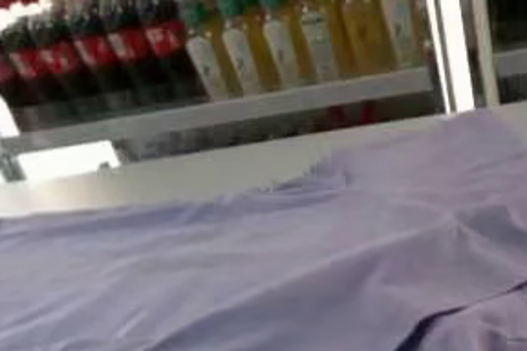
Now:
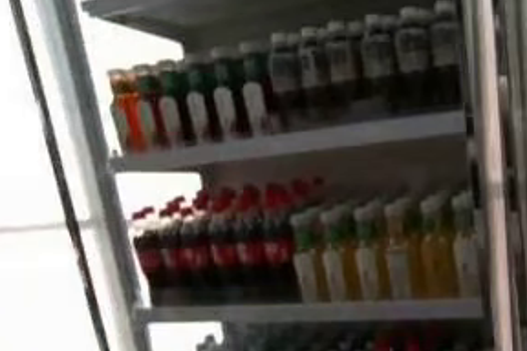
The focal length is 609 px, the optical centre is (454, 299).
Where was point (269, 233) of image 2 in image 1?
[147, 15]
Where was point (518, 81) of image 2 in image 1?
out of view
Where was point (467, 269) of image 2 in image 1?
[402, 32]
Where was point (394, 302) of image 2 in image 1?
[320, 85]
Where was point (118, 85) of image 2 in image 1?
out of view
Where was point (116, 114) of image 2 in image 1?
out of view
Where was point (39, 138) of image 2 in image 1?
out of view
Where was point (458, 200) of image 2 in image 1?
out of view
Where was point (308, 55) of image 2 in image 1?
out of view
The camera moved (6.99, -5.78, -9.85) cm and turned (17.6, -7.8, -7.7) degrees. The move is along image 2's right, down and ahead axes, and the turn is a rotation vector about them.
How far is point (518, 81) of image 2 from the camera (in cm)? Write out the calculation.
Same point in image 1: out of view, so can't triangulate
Depth by eye ≈ 106.8 cm
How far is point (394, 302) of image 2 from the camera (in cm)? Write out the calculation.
Same point in image 1: (320, 85)
Lens distortion: small
With the camera's turn undone = (320, 85) rotated by (-17.6, 7.8, 7.7) degrees = (426, 273)
Shift in x = 426 - 394 = 32 px
Pixels from centre = 426 - 454 = -28 px
Depth = (focal length · move right - pixels from centre · move ahead) / shift = (609 · 6.99 - (-28) · (-9.85)) / 32 = (4256.91 - 275.8) / 32 = 3981.11 / 32 = 124.4 cm
